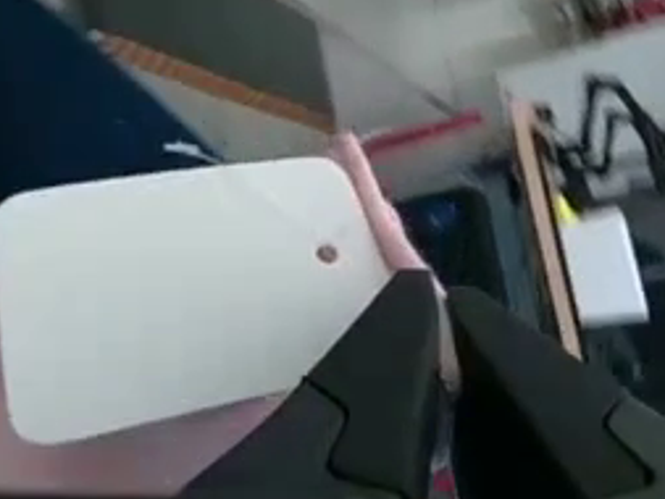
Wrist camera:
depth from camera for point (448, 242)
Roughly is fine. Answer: Seen from the camera, point (448, 242) lies at a depth of 3.5m.
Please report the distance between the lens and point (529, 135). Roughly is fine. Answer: Point (529, 135) has a depth from the camera of 3.3m.
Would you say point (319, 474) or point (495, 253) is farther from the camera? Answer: Of the pair point (319, 474) and point (495, 253), the one farther out is point (495, 253).
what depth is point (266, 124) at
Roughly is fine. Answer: The camera's distance to point (266, 124) comes out to 3.0m.
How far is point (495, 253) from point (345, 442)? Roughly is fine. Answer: As the crow flies, point (495, 253) to point (345, 442) is 3.5m.
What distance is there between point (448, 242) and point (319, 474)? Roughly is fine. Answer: The distance of point (448, 242) from point (319, 474) is about 3.5m.
